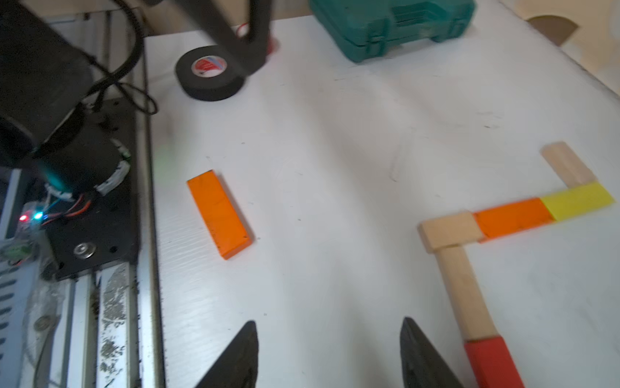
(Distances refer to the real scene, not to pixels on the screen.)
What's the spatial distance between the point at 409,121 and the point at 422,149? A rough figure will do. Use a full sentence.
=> The Euclidean distance from the point at 409,121 to the point at 422,149 measures 0.05 metres.
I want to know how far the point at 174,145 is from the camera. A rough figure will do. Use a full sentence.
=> The depth of the point at 174,145 is 0.30 metres.
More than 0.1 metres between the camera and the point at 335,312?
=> Yes.
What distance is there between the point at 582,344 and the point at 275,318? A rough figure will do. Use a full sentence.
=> Measured point to point, the point at 582,344 and the point at 275,318 are 0.28 metres apart.
